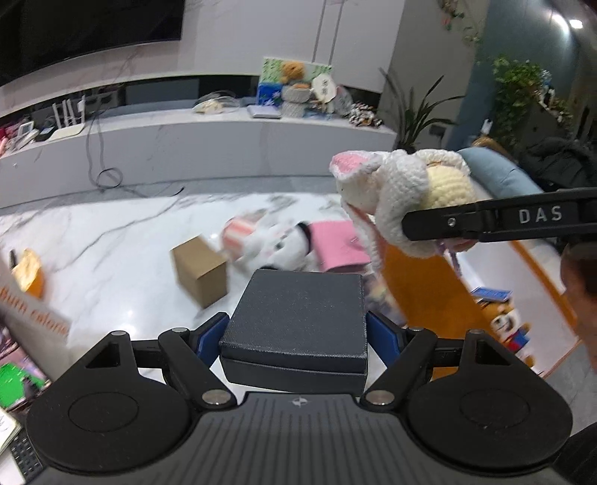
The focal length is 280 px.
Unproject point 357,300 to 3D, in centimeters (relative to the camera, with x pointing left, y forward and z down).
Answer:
(-2.9, 13.6, 2.6)

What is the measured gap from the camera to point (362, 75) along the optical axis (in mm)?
1374

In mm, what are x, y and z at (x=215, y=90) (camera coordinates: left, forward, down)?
(452, 1268, -855)

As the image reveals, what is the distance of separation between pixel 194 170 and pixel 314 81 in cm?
77.6

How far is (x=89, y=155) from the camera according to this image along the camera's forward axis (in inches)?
38.30

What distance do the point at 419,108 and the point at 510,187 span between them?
1.004m

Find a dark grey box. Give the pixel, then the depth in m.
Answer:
(299,321), 0.126 m

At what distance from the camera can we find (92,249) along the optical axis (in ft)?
1.127

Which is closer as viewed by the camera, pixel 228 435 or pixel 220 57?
pixel 228 435

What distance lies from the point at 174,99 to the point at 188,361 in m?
1.557

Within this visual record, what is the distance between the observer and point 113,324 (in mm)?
270

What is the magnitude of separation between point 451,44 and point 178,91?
1.764 m

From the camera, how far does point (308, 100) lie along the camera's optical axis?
51.10 inches

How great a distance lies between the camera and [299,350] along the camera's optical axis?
111 millimetres

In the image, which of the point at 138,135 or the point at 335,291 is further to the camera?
the point at 138,135

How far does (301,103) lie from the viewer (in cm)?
128.0

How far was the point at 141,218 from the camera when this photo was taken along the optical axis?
16.34 inches

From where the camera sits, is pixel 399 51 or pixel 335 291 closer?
pixel 335 291
